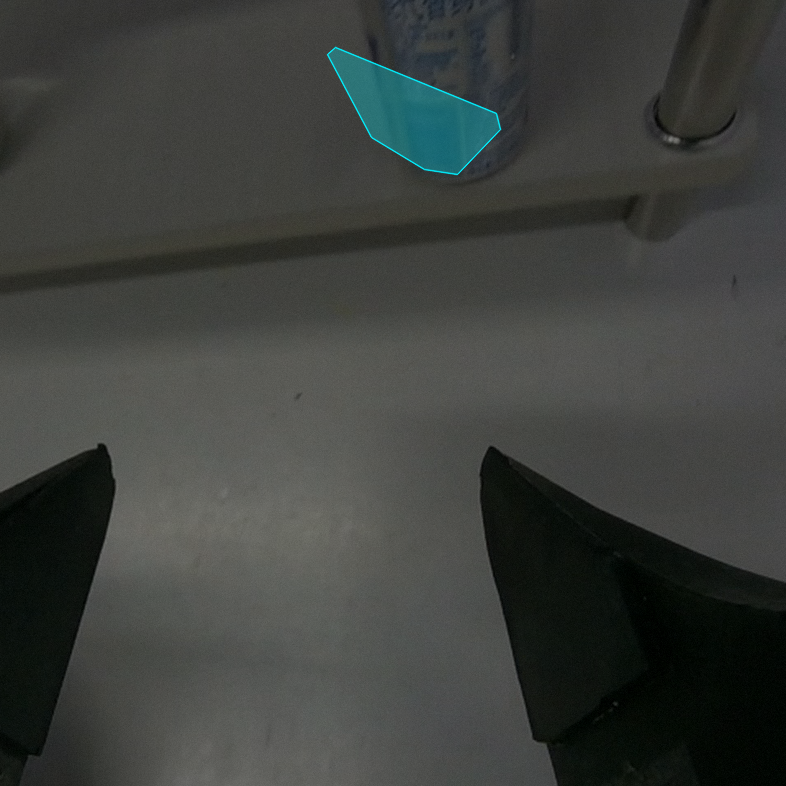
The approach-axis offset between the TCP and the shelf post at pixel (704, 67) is 125 mm.
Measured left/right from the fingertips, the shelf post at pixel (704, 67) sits 126 mm right.
